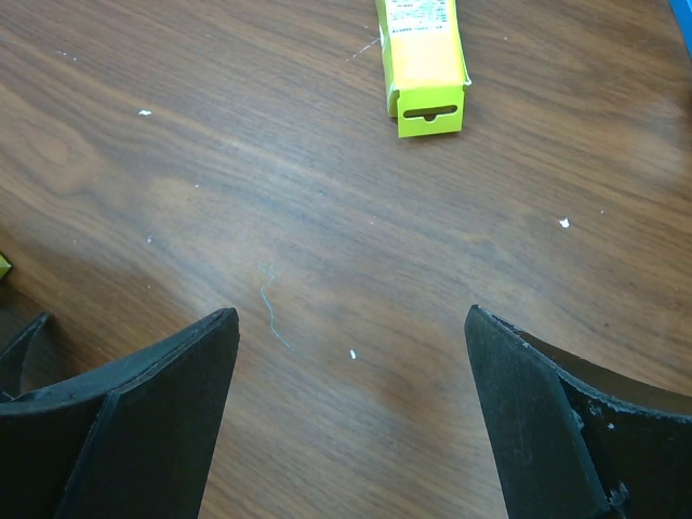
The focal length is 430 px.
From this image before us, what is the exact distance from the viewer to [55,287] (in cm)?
28.1

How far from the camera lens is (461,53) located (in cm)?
22.5

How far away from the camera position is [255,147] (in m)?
0.27

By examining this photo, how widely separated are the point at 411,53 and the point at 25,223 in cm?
27.9

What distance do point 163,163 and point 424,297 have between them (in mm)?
190

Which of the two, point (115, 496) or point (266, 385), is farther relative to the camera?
point (266, 385)

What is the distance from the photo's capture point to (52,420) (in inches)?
2.38

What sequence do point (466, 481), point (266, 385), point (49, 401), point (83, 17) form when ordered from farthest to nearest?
point (83, 17) > point (266, 385) > point (466, 481) > point (49, 401)

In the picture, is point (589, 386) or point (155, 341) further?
point (155, 341)

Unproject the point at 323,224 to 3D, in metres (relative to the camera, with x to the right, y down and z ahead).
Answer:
(-0.019, -0.025, 0.257)

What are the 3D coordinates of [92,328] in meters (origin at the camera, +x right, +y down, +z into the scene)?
(-0.170, 0.040, 0.274)

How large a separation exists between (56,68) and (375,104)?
0.23 metres

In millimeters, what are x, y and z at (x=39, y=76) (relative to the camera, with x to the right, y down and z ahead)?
(-227, -137, 303)

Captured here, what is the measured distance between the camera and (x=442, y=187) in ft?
0.82

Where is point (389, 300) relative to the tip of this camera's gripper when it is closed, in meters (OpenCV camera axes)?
(0.022, 0.002, 0.097)

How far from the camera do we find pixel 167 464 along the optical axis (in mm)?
96

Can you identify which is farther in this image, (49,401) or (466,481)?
(466,481)

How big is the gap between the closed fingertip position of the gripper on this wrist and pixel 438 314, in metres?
0.10

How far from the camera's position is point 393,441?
0.24 meters

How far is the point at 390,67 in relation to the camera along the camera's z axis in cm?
23.2

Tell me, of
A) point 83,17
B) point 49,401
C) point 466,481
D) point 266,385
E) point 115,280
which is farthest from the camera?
point 83,17

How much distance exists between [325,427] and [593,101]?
24.2 cm

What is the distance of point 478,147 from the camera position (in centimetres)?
24.8

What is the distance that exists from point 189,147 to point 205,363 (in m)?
0.20

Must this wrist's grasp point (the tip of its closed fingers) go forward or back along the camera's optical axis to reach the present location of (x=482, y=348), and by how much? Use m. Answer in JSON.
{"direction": "back", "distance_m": 0.018}

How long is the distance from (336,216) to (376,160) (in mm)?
42

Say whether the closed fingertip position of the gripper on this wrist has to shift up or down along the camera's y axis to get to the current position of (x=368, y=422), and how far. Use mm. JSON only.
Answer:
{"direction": "down", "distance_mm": 70}
